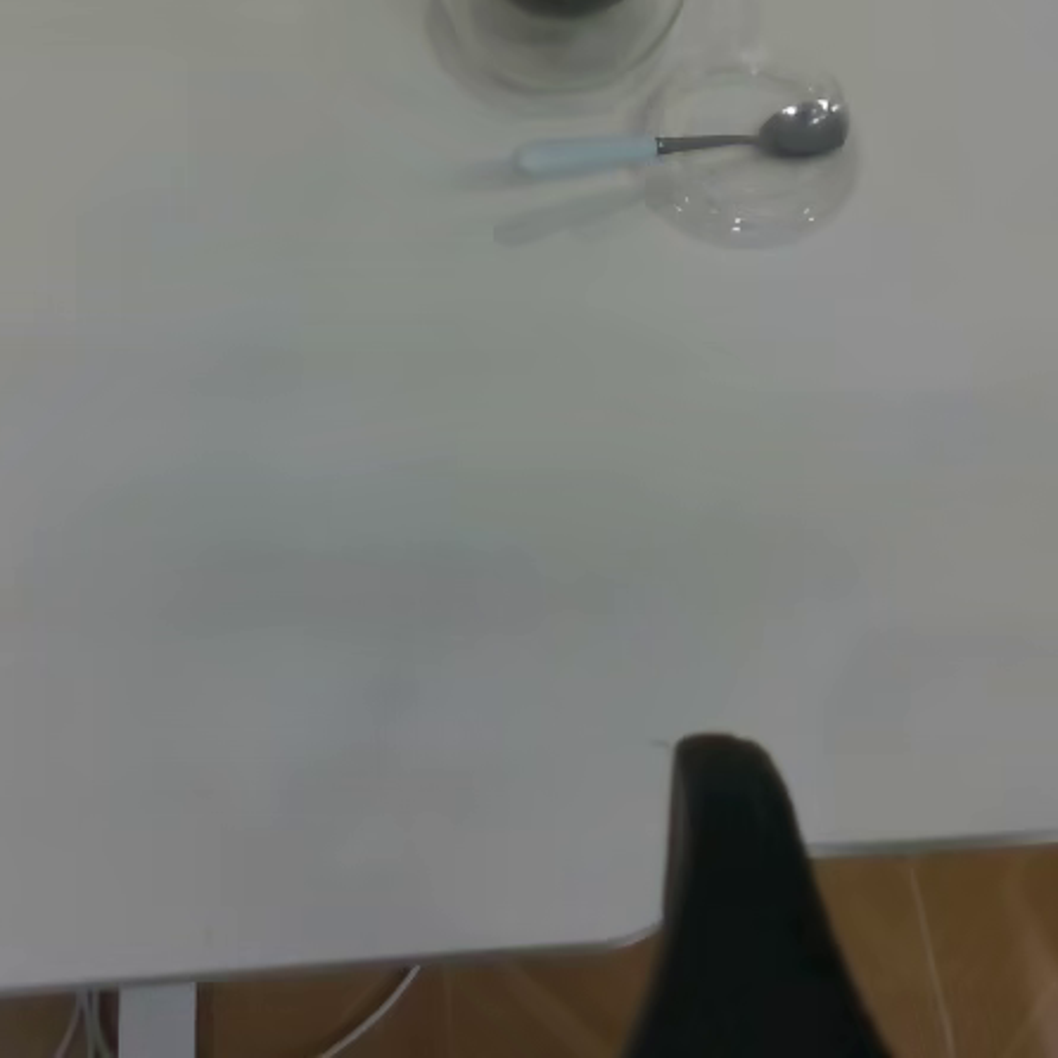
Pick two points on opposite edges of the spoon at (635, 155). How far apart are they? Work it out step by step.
True size ≈ 13.3 cm
Endpoints: (522, 173), (847, 123)
Size in pixels = √((847 − 522)² + (173 − 123)²) = 329 px
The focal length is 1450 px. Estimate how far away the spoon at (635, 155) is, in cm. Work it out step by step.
Depth = focal length × true size ÷ size in pixels = 1450 × 13.3 ÷ 329 = 58.6 cm
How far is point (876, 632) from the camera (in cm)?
49.7
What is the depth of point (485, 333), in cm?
54.6
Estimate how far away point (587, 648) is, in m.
0.49
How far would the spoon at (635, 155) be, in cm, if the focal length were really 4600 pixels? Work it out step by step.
Depth = focal length × true size ÷ size in pixels = 4600 × 13.3 ÷ 329 = 186.0 cm
